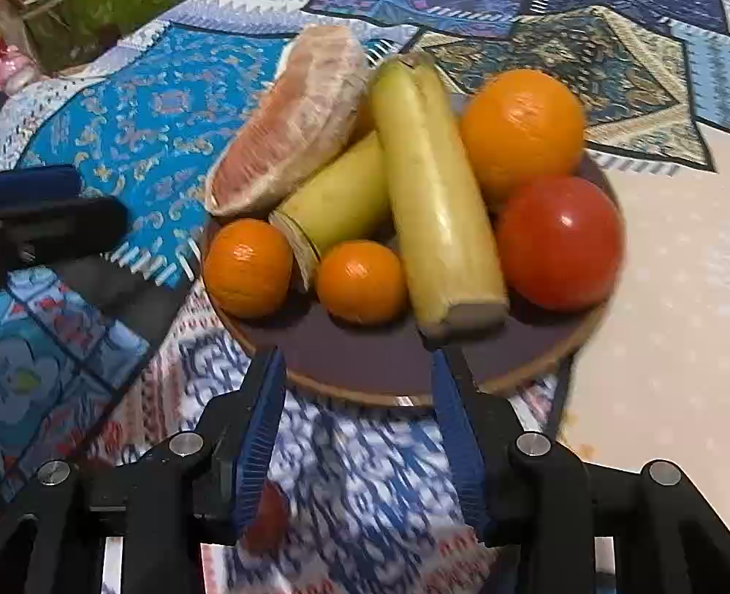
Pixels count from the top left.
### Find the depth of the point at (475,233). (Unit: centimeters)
Approximately 14.8 centimeters.

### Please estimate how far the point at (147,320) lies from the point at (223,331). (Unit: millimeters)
Somewhere around 43 millimeters.

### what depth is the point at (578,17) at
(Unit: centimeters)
28.8 centimeters.

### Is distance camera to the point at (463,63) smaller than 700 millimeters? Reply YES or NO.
YES.

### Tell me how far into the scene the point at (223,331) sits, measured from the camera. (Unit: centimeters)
19.3 centimeters.

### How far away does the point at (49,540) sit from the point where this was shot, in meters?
0.048 meters or so.

